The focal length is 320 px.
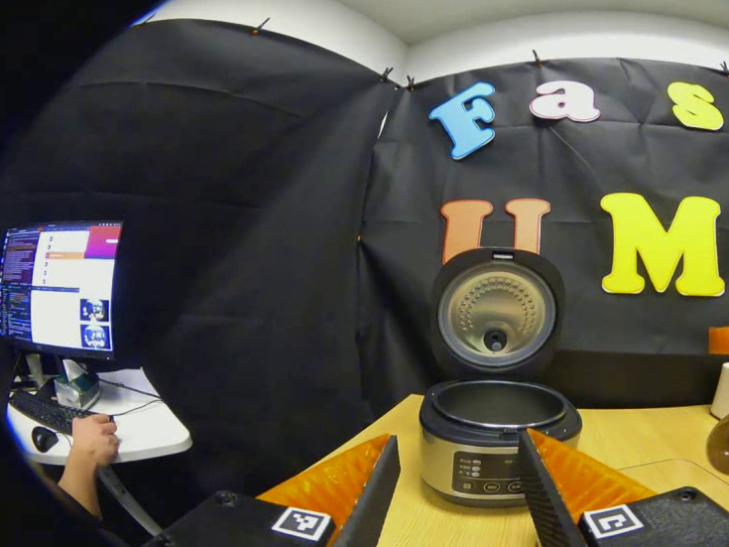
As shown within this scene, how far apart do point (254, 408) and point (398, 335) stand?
0.50 m

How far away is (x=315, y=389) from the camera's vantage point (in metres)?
0.88

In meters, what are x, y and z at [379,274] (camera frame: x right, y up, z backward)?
(0.044, -0.004, -0.947)

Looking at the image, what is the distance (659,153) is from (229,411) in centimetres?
141.4

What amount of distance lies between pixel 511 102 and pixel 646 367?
99.0cm

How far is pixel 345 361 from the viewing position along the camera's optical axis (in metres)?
0.94

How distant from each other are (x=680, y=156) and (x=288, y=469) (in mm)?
1539

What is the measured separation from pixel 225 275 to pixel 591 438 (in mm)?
966

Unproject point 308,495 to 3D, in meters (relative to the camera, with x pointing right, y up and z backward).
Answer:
(-0.028, -0.087, -0.086)

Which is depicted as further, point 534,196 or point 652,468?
point 534,196

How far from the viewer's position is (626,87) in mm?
548

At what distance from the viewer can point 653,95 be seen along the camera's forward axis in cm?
48.2

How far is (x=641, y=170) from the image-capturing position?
525 millimetres

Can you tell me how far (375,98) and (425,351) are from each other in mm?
1066

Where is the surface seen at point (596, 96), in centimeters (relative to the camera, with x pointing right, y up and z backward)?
(62.0, 65.4, -61.6)

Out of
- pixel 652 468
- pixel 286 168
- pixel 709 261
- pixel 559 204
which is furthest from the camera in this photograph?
pixel 286 168

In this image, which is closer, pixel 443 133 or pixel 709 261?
pixel 709 261

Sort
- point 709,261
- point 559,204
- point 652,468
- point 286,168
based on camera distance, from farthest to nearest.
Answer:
point 286,168, point 559,204, point 709,261, point 652,468

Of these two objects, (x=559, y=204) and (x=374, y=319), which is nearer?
(x=559, y=204)

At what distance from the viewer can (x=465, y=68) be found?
0.97 meters

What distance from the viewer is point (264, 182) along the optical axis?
0.85m

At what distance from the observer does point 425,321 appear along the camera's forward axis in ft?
2.77

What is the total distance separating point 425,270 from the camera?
858 mm
